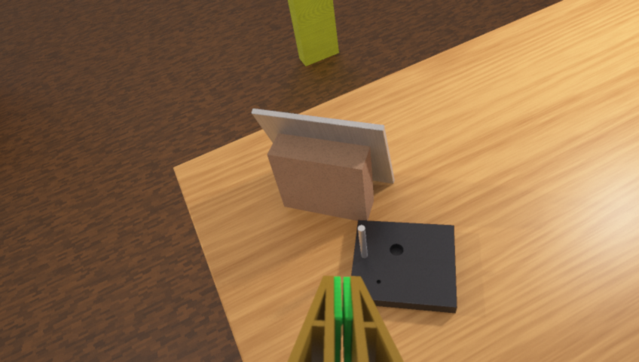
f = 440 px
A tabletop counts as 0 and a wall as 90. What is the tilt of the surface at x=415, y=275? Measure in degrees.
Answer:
0 degrees
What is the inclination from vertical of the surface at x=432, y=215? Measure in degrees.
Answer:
90 degrees
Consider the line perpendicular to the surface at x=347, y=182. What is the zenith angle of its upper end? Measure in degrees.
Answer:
90 degrees
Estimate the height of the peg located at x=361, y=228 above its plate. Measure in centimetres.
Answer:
6 cm
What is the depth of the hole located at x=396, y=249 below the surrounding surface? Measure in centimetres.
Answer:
1 cm
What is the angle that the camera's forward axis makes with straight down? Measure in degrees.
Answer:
40 degrees
